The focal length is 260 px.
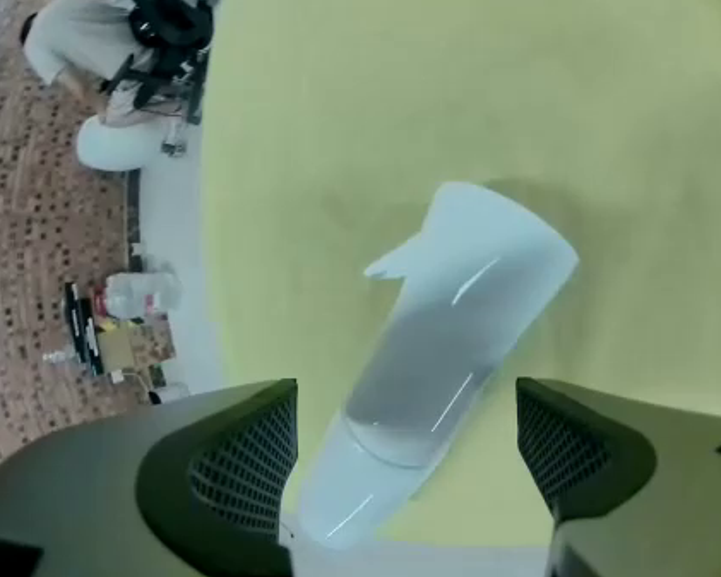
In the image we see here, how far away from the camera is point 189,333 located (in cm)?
167.2

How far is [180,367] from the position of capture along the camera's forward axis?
1.78 meters

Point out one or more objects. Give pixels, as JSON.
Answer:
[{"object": "white spray bottle", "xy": [435, 341]}, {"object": "yellow-green cloth", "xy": [649, 84]}]

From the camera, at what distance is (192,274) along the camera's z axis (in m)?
1.59

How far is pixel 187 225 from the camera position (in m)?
1.58

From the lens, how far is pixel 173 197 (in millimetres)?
1641

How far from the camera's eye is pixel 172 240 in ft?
5.49

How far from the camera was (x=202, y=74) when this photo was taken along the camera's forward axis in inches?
53.16

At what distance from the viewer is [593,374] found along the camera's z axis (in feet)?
0.39
